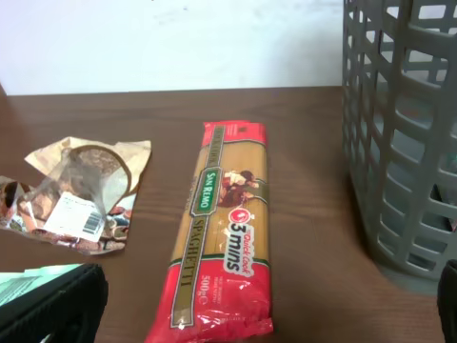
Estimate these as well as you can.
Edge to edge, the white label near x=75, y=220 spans five centimetres.
